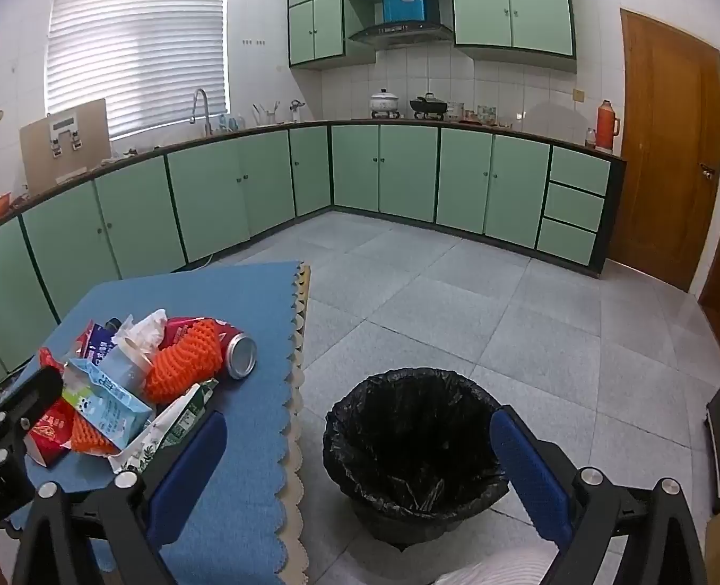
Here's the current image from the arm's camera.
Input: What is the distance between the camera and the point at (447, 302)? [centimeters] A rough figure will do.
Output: 147
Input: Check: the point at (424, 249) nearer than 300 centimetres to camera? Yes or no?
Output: yes
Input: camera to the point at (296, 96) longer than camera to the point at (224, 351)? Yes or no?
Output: yes
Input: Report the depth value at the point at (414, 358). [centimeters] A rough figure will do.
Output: 114
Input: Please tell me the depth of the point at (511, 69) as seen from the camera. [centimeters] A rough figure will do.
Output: 184
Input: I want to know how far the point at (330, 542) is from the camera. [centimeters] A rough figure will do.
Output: 58
